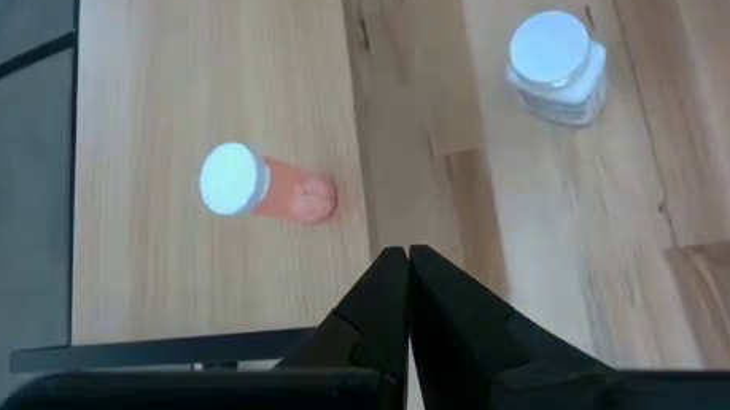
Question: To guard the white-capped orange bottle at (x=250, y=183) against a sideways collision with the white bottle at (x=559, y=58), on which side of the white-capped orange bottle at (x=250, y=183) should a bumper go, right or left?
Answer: Right

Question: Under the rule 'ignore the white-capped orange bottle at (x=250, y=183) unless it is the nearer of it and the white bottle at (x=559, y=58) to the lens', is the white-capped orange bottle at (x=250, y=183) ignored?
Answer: No

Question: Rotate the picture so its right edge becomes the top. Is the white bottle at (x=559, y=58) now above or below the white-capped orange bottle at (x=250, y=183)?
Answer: Above

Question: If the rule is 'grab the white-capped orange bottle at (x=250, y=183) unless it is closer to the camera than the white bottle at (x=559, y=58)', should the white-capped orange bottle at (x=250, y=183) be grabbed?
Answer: No

